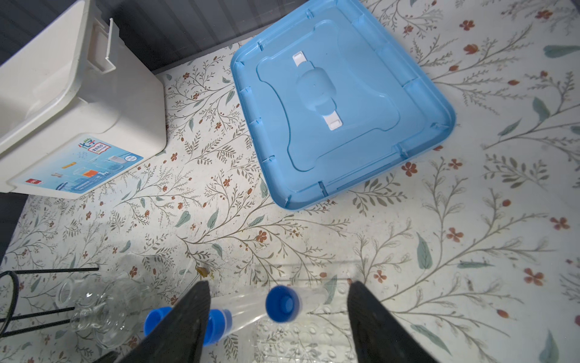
If the items were listed from top to bottom as they appear in the image, would the blue lid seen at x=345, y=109 come after the test tube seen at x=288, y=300? no
If an ultrasonic sensor beside the lens pinged both, which echo would return first: the test tube or the blue lid? the test tube
Swiping the blue lid away from the gripper: right or left, from the camera's view? right
